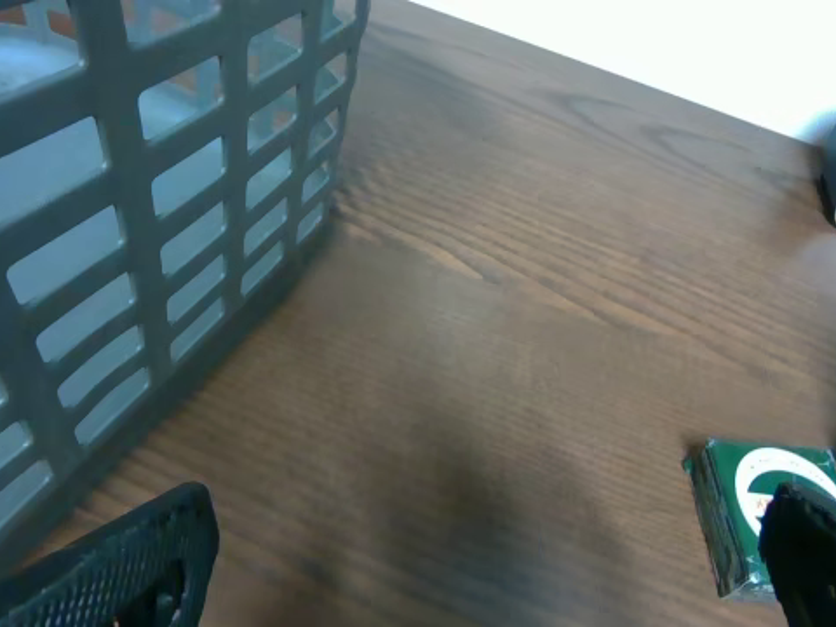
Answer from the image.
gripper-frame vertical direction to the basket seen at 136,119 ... up
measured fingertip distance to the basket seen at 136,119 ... 10.7 cm
